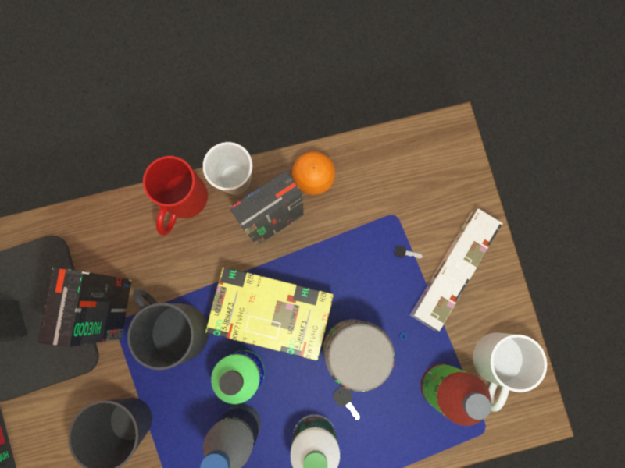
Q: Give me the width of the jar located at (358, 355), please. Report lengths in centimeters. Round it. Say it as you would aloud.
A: Nine centimetres
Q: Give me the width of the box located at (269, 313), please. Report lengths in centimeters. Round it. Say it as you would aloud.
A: Nine centimetres
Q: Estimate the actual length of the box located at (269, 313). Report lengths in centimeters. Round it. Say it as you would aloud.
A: Sixteen centimetres
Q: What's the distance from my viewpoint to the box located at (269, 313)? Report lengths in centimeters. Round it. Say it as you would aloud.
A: Seventy-eight centimetres
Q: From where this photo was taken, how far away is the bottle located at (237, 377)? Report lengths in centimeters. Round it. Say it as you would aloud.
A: Seventy centimetres
